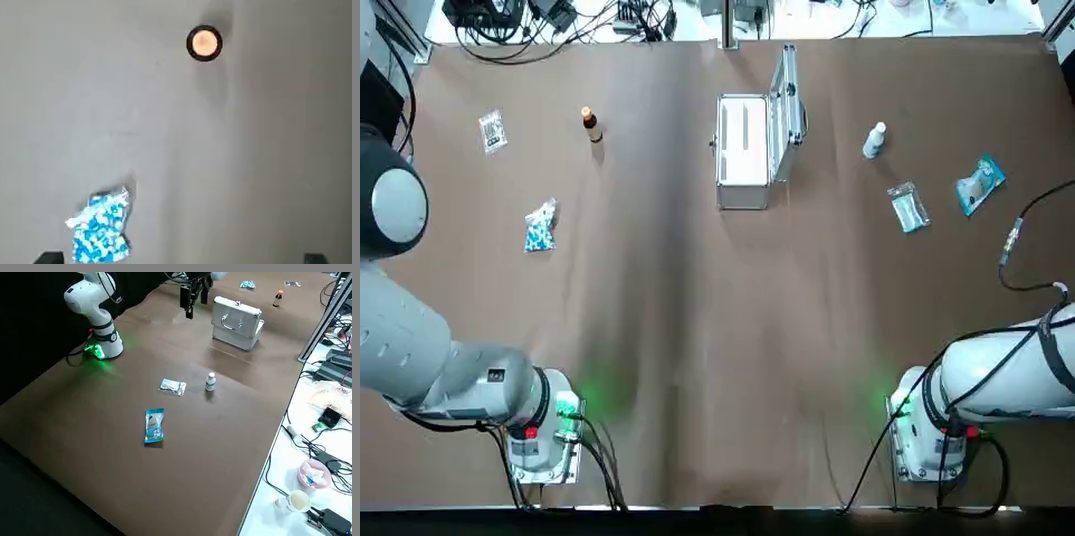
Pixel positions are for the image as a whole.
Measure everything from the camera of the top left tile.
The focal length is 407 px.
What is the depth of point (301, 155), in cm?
59.9
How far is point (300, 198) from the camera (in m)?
0.61
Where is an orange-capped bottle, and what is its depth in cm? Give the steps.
Position in the image: (204, 43)
Edges: (186, 43), (223, 43)
Apparent span = 223 - 186 = 37 px
Real span: about 4.4 cm
Distance from the camera = focal length * real span / apparent span = 407 * 4.4 / 37 = 48.4 cm
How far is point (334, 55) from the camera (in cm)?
57.3
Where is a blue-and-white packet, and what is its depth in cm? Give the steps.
Position in the image: (99, 228)
Edges: (100, 191), (100, 263)
Apparent span = 263 - 191 = 72 px
Real span: about 11.1 cm
Distance from the camera = focal length * real span / apparent span = 407 * 11.1 / 72 = 62.7 cm
